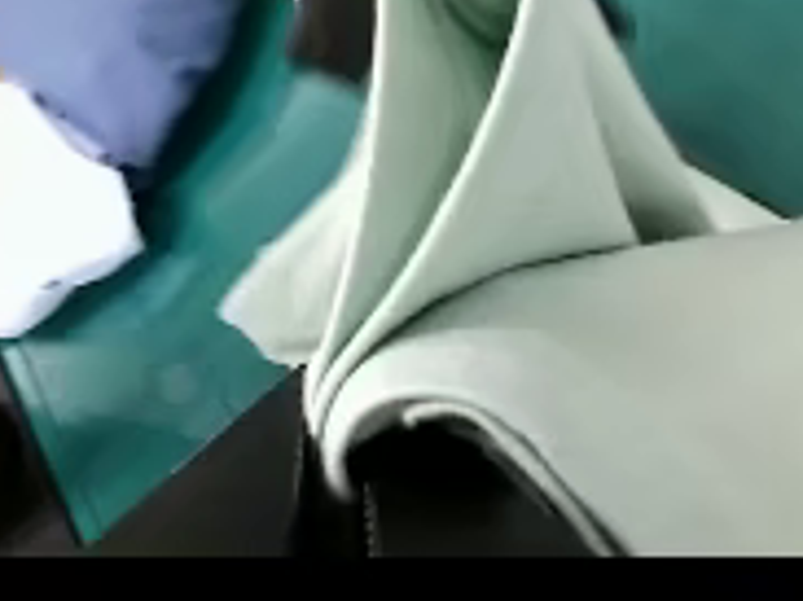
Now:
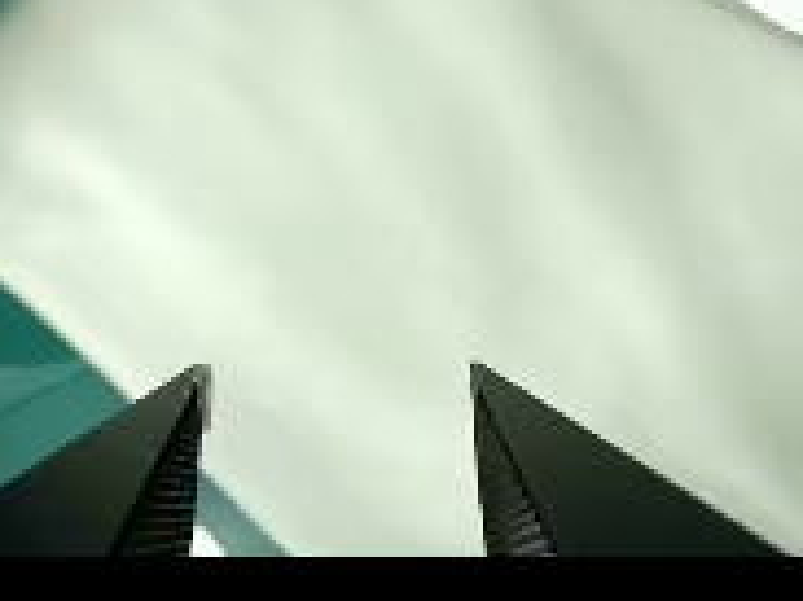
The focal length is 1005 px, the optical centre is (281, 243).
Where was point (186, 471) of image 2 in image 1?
on the gripper
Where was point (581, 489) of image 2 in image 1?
on the gripper
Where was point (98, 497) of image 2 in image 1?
on the gripper
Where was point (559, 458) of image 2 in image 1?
on the gripper
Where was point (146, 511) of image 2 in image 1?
on the gripper
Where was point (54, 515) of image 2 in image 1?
on the gripper
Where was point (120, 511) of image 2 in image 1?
on the gripper
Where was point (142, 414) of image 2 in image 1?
on the gripper
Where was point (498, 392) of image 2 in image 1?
on the gripper
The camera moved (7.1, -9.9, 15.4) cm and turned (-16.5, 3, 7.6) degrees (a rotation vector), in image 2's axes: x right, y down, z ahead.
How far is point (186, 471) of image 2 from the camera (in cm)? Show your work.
Match in image 1: it moves with the camera, so can't triangulate
Depth ≈ 15.3 cm
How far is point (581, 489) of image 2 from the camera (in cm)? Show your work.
Match in image 1: it moves with the camera, so can't triangulate
Depth ≈ 11.7 cm
